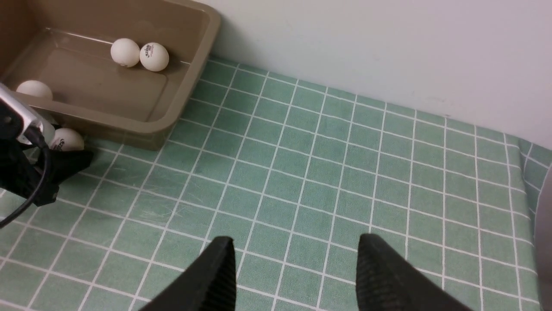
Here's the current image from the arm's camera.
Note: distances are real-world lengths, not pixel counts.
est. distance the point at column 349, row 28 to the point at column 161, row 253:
38 cm
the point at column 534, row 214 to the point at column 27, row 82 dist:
71 cm
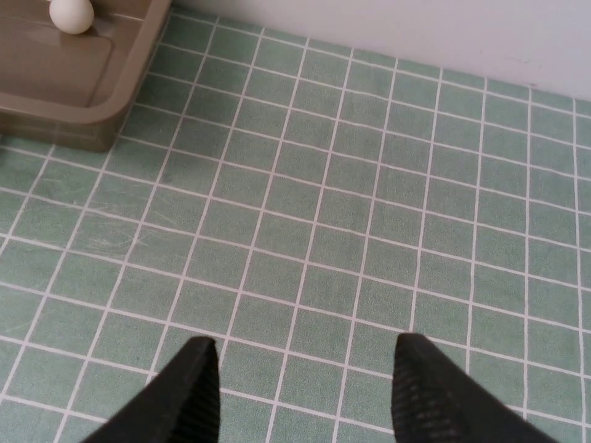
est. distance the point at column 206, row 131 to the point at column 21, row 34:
21 cm
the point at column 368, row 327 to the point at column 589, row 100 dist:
37 cm
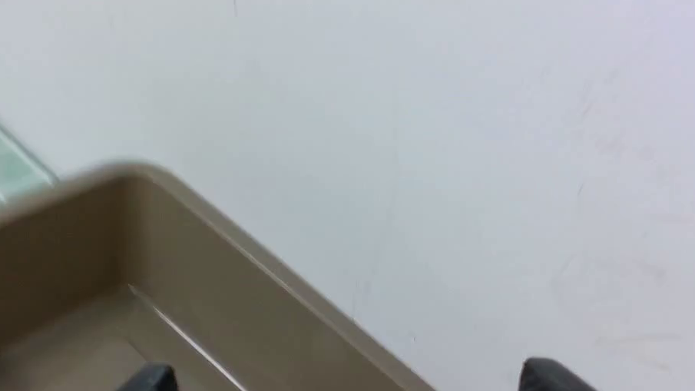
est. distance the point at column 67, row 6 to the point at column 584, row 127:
37 cm
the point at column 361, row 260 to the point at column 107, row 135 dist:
24 cm
